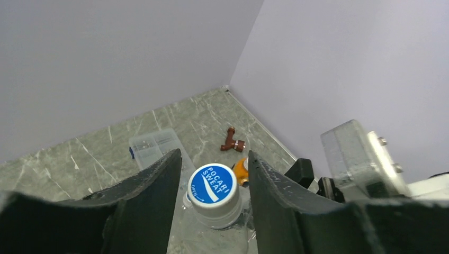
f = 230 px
How far should the jaws open to grab the white cap at [212, 190]? [m] Answer in JSON.
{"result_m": 0.027}
Estimate the physical length of the white cap at [212, 190] from the picture. [m] Answer in JSON.
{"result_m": 0.040}
